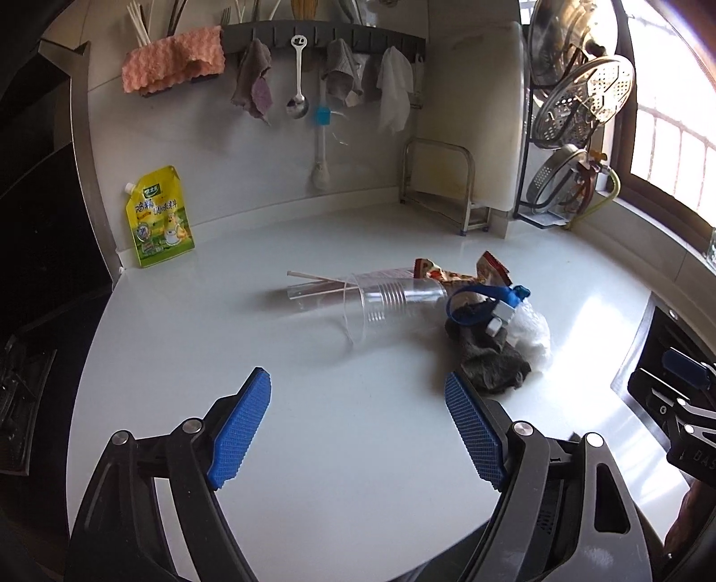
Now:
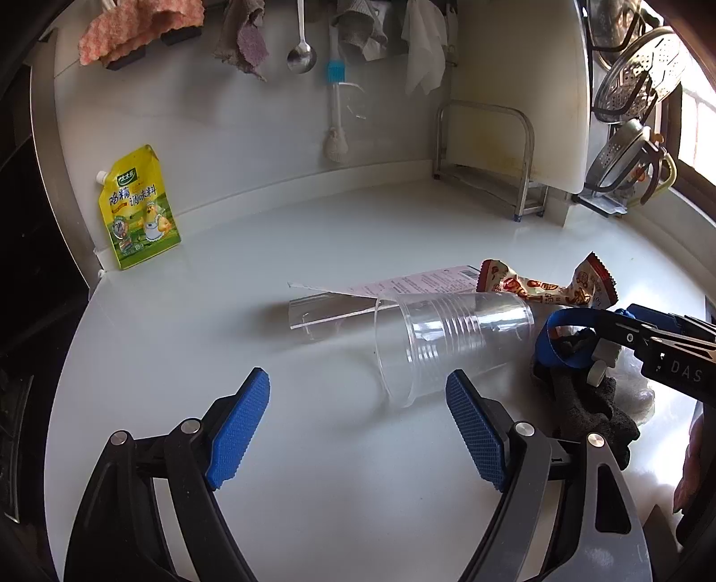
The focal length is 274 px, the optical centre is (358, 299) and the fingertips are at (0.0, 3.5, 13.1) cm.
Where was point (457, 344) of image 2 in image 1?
[399, 312]
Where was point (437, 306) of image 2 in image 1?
[385, 288]
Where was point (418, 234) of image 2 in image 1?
[379, 245]
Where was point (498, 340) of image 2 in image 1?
[427, 310]
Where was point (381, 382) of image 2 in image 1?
[348, 335]
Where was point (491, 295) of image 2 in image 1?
[421, 281]
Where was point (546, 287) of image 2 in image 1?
[463, 277]
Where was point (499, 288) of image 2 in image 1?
[426, 276]
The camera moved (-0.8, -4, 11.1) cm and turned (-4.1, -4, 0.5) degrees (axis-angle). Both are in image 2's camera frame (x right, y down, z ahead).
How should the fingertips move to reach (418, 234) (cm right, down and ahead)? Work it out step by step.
Match in image 1: (379, 245)
Lens distortion: too large to triangulate
Depth: about 32.6 cm
Right of the camera: about 7.4 cm
Down from the camera: about -8.0 cm
Offset = (right, down, depth) - fingertips = (7.4, -8.0, 32.6) - (0.0, 3.5, 13.1) = (7.4, -11.5, 19.5) cm
Between the fingers? no
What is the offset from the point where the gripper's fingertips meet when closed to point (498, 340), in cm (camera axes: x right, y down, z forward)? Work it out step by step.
Match in image 1: (427, 310)
Lens distortion: too large to triangulate
Depth: about 14.5 cm
Right of the camera: about 8.3 cm
Down from the camera: about 2.4 cm
Offset = (right, down, depth) - fingertips = (8.3, 2.4, 14.5) - (0.0, 3.5, 13.1) = (8.3, -1.1, 1.4) cm
Between the fingers? no
